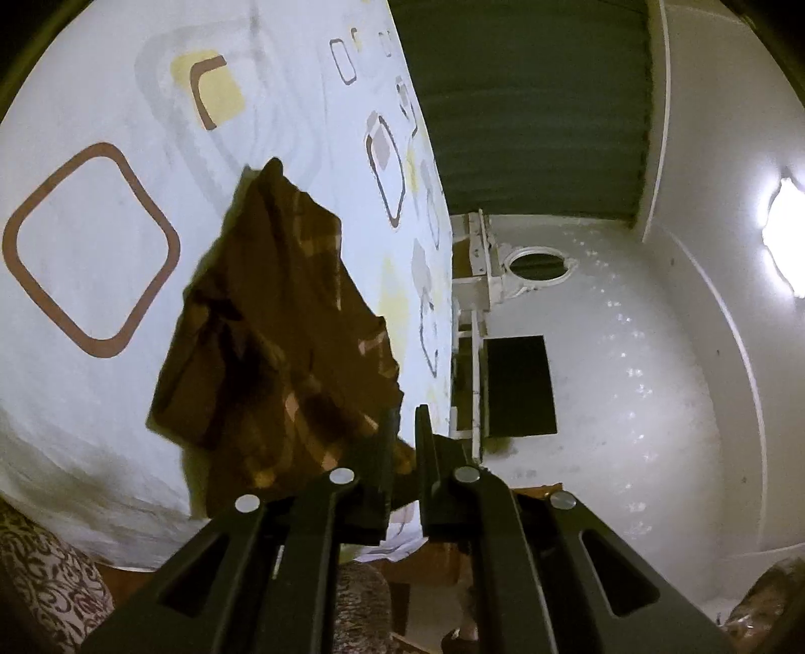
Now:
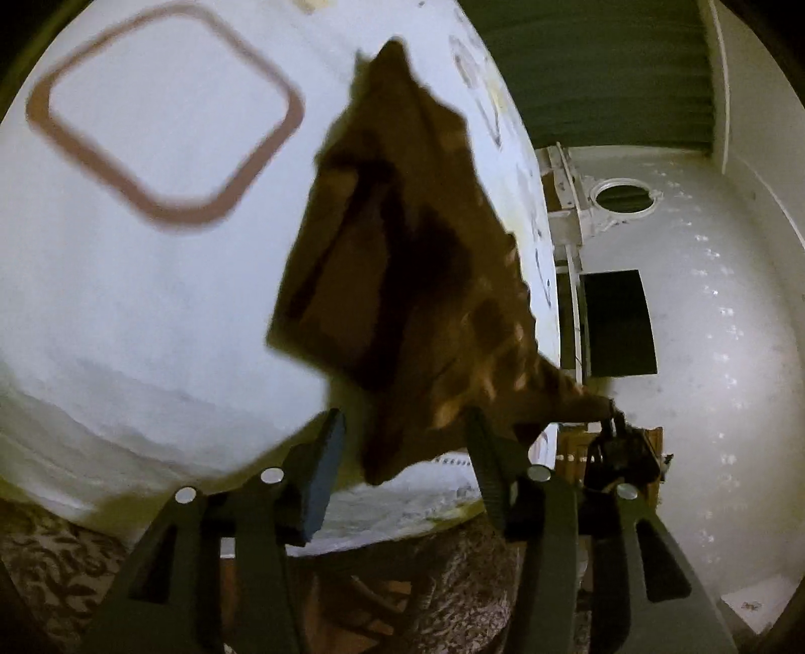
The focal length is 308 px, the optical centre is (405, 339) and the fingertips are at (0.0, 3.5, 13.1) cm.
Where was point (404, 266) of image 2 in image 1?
[236, 374]
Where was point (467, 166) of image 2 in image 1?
[328, 269]
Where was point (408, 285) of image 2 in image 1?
[237, 388]
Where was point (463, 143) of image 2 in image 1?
[329, 246]
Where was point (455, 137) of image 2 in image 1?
[321, 241]
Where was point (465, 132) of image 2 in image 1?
[336, 234]
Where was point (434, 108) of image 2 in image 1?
[302, 220]
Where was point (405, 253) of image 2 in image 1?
[237, 365]
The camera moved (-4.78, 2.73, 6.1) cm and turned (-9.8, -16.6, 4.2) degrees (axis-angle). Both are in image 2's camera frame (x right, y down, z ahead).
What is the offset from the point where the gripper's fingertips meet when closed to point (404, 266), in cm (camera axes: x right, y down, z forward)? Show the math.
Match in image 1: (236, 374)
Lens distortion: too large to triangulate
Depth by eye ≈ 13.6 cm
Right of the camera = (x − centre x) × depth / focal length = (404 − 405) × 13.6 / 308 = 0.0 cm
Down from the camera = (y − centre y) × depth / focal length = (266 − 339) × 13.6 / 308 = -3.2 cm
From the fingertips = (right, down, depth) − fingertips = (0.0, -3.2, 13.6) − (0.0, 3.5, 13.1) = (0.0, -6.7, 0.5) cm
Between the fingers? no
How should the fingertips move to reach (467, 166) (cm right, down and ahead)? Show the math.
Match in image 1: (328, 269)
Lens distortion: too large to triangulate
Depth by eye ≈ 22.3 cm
Right of the camera ≈ 5.1 cm
Down from the camera ≈ -14.3 cm
From the fingertips = (right, down, depth) − fingertips = (5.1, -14.3, 22.3) − (0.0, 3.5, 13.1) = (5.1, -17.8, 9.2) cm
Between the fingers? no
